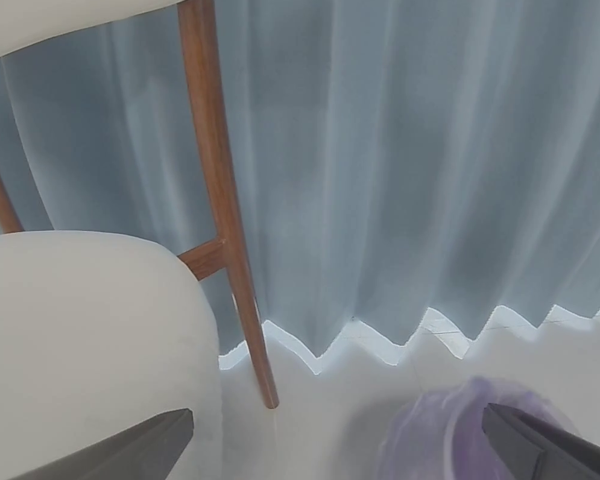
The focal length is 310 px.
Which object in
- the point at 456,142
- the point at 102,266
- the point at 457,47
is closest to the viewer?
the point at 102,266

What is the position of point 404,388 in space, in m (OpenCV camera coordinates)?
(0.217, 0.314, 0.593)

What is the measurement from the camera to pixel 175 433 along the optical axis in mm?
81

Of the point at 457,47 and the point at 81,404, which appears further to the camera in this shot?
the point at 457,47

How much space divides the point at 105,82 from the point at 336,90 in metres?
0.336

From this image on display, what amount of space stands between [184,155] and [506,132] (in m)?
0.499

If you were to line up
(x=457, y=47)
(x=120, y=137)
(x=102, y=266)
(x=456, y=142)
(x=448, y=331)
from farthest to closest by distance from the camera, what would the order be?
(x=448, y=331) > (x=120, y=137) > (x=456, y=142) > (x=457, y=47) > (x=102, y=266)

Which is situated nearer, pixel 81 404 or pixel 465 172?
pixel 81 404

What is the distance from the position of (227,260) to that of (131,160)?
0.916ft

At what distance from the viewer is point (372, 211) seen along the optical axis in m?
0.498

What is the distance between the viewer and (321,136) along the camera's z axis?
38.4cm

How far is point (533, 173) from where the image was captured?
1.513ft

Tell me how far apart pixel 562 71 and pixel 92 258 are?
636mm

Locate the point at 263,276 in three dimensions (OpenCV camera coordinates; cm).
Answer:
(-7.0, 7.0, 60.0)

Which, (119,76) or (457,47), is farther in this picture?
(119,76)

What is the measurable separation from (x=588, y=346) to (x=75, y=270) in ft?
3.545

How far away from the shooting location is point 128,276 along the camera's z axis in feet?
0.673

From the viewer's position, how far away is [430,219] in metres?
0.458

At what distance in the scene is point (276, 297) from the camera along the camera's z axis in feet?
2.027

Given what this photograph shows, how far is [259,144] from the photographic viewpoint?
45.5 cm

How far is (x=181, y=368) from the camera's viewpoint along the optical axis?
0.154 meters

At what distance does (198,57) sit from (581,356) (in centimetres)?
101.1

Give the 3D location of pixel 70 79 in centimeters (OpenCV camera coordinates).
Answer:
(-31.9, -22.2, 35.5)
